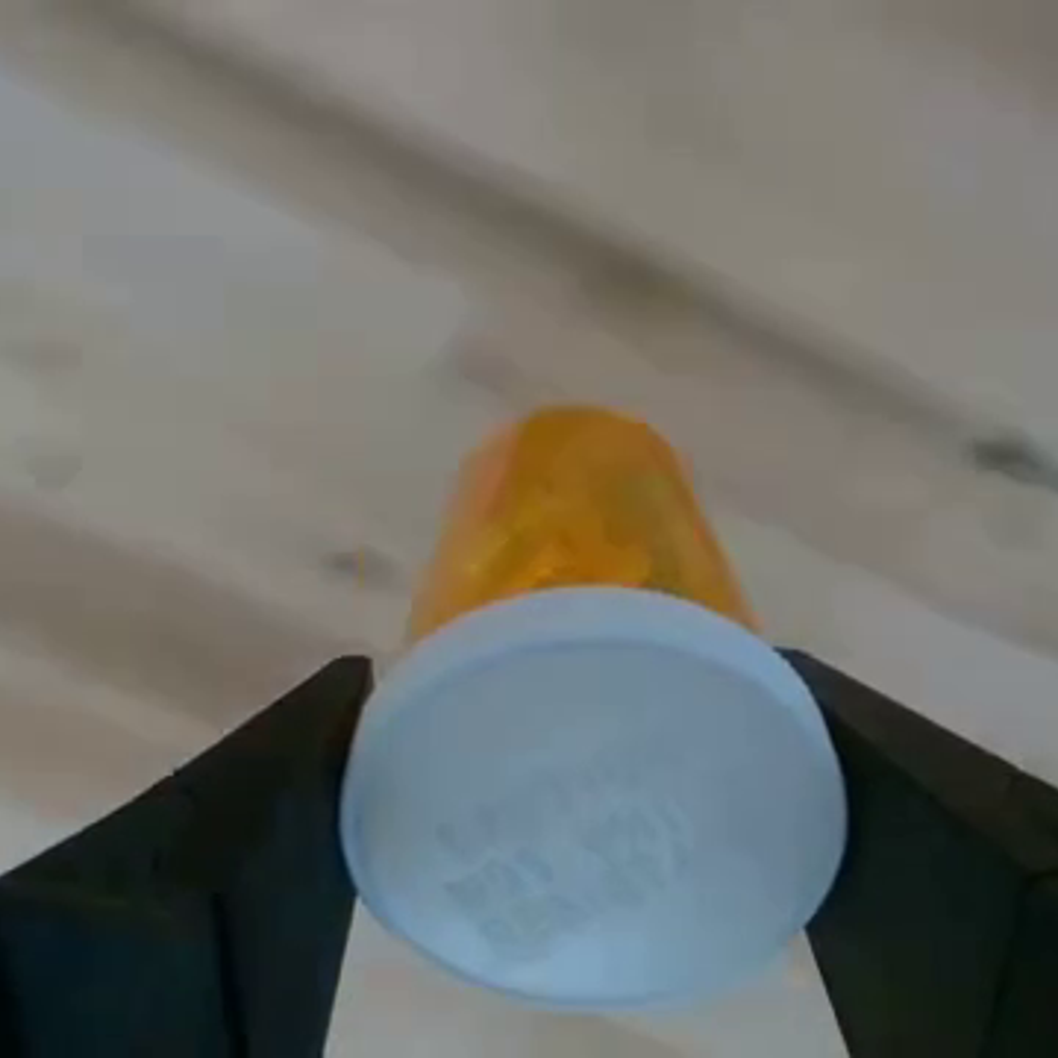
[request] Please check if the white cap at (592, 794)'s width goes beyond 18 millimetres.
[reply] yes
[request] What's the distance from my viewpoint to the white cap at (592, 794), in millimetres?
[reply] 82 millimetres from the camera.
